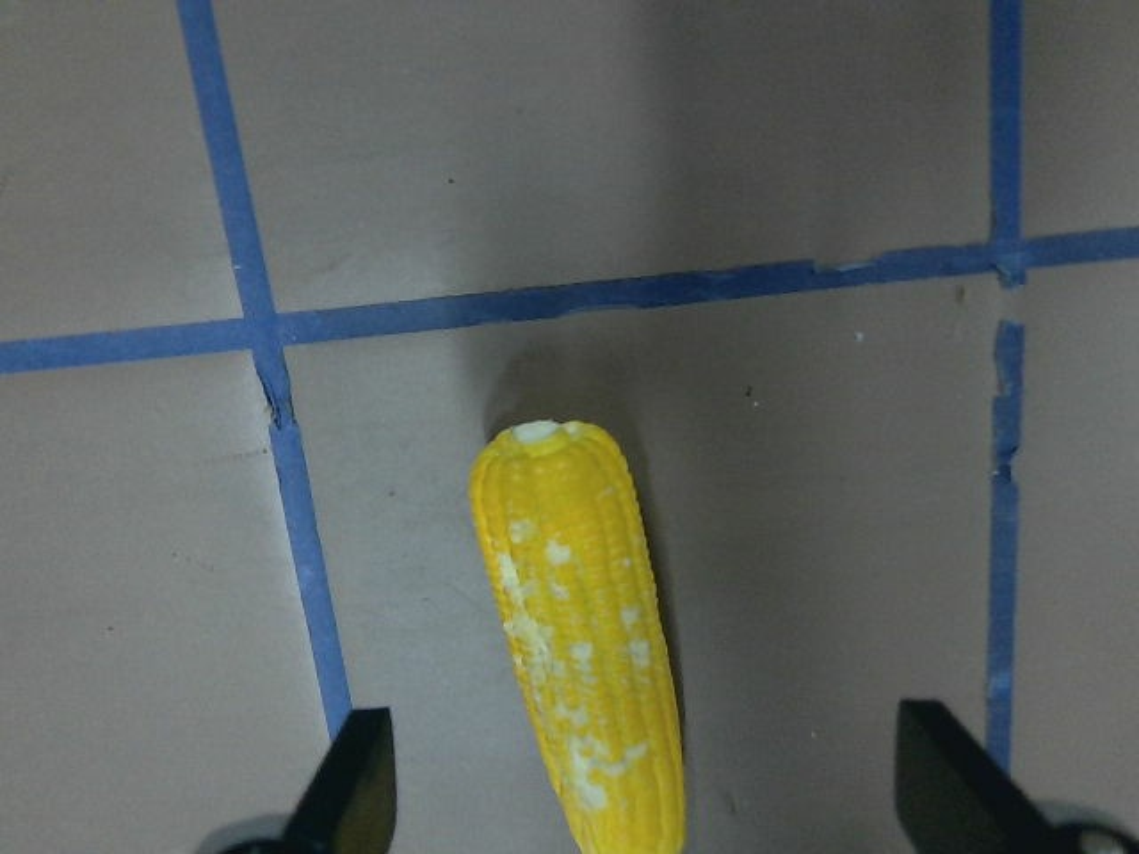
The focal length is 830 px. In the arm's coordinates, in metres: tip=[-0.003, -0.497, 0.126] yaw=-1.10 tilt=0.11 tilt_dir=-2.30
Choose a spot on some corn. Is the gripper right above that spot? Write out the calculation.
Corn: pixel (581, 639)
Going straight down, the gripper lands at: (609, 577)
Offset right in the picture ≈ -0.008 m
Offset up in the picture ≈ -0.018 m
Picture right, in the arm's axes = (cos(yaw), sin(yaw)) = (cos(-1.10), sin(-1.10)) = (0.454, -0.891)
Picture up, in the arm's axes = (-sin(yaw), cos(yaw)) = (0.891, 0.454)
Move = offset right × picture right + offset up × picture up = -0.008 × (0.454, -0.891) + (-0.018) × (0.891, 0.454) = (-0.020, -0.001) m
New position = tip + move = (-0.003, -0.497) + (-0.020, -0.001) = (-0.023, -0.498) m
Length of the move = √((-0.020)² + (-0.001)²) = 0.02002 m
Lined up (within 0.02 m)? 0.02002 ≥ 0.02, so no
